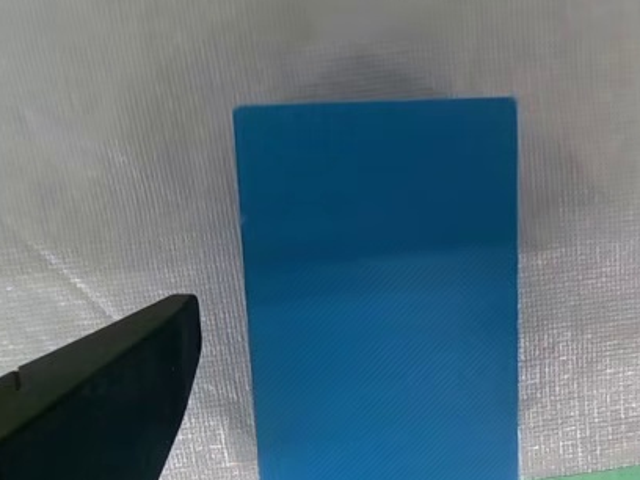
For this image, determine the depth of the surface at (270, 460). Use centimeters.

Roughly 9.2 cm from the viewpoint.

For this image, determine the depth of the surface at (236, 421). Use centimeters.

Roughly 12.7 cm from the viewpoint.

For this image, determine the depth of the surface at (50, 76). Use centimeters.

Roughly 11.7 cm from the viewpoint.

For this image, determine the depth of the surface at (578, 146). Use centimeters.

Roughly 11.5 cm from the viewpoint.

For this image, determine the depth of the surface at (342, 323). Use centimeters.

Roughly 8.9 cm from the viewpoint.

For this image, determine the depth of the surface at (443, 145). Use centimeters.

Roughly 8.4 cm from the viewpoint.

